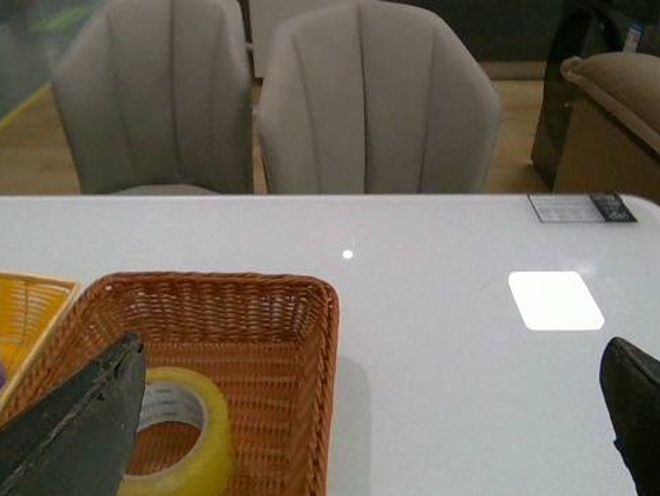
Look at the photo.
Question: How far off is the point at [419, 370] from whoever took this picture? Use a full sentence.
Answer: The point at [419, 370] has a depth from the camera of 0.536 m.

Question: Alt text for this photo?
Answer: A white table with baskets on its left side and two padded chairs behind it.

Question: Which sits closer to the camera, the point at [389, 78] or the point at [641, 215], in this frame? Use a full sentence.
Answer: Of the point at [389, 78] and the point at [641, 215], the lower depth value goes to the point at [641, 215].

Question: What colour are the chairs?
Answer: Greyish beige

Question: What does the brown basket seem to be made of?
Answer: It seems to be made of woven wicker or a wicker-like plastic.

Question: Which of the point at [154, 269] or the brown basket at pixel [288, 345] is the shorter distance from the camera? Use a full sentence.
Answer: Of the two, the point at [154, 269] and the brown basket at pixel [288, 345], the one nearest the camera is the brown basket at pixel [288, 345].

Question: What's the distance to the point at [313, 67] from the camera position? Use a full sentence.
Answer: From the lens, the point at [313, 67] is about 1.008 m away.

